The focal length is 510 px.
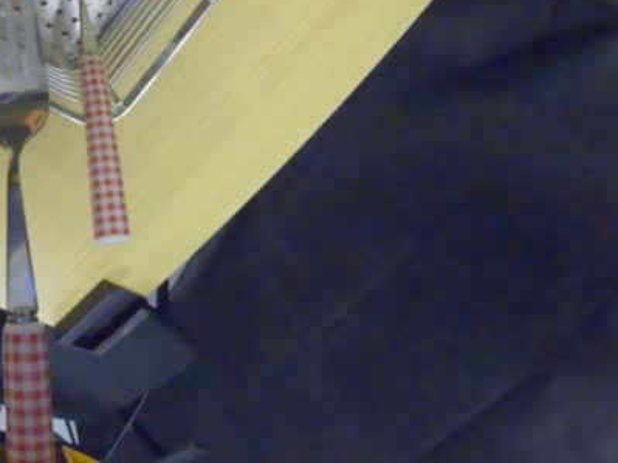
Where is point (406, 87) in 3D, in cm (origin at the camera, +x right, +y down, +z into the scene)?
(18.4, -26.0, 81.6)

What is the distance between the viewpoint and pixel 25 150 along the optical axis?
282mm

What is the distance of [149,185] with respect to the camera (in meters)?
0.34

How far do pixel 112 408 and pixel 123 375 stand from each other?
0.519 ft

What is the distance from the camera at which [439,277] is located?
28.41 inches

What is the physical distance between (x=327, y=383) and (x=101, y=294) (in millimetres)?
490

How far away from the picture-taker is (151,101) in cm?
30.2

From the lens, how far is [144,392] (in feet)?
3.41

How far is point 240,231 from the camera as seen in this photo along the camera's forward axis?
0.98 m

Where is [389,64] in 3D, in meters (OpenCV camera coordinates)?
(0.167, -0.316, 0.843)

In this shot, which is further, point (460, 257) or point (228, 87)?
point (460, 257)

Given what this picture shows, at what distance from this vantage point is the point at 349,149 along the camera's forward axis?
871mm

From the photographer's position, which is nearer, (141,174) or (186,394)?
(141,174)

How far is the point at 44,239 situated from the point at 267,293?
595mm

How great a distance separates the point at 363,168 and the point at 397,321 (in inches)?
11.09

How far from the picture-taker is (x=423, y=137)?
0.78 m

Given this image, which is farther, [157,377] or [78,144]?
[157,377]
